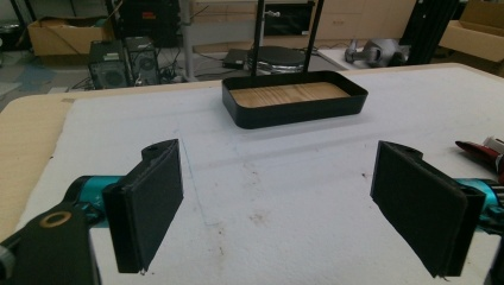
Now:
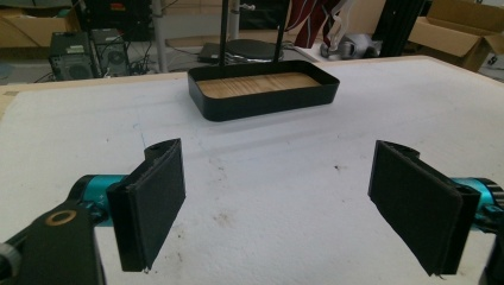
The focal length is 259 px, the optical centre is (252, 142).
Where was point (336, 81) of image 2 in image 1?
[365, 92]
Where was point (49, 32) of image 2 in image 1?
[88, 41]
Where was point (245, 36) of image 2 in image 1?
[269, 42]
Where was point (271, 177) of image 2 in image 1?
[301, 182]
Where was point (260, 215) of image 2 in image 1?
[292, 217]
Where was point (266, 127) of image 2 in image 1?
[296, 135]
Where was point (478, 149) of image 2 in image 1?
out of view
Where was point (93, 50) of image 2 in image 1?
[126, 57]
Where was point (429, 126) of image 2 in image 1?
[459, 137]
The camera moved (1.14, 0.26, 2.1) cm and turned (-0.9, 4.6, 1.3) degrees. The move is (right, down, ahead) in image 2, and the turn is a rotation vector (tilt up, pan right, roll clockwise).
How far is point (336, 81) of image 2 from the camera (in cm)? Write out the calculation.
In image 1: (365, 92)
Lens distortion: small
Without the rotation = (365, 92) rotated by (0.9, -4.6, -1.3) degrees = (340, 87)
Parallax in y = 87 - 81 = 6 px, too small to triangulate
Depth by eye ≈ 36.5 cm
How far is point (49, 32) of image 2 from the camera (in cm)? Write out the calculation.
In image 1: (88, 41)
Lens distortion: small
Without the rotation = (88, 41) rotated by (0.9, -4.6, -1.3) degrees = (54, 35)
Parallax in x = 54 - 49 = 5 px, too small to triangulate
Depth by eye ≈ 187.4 cm
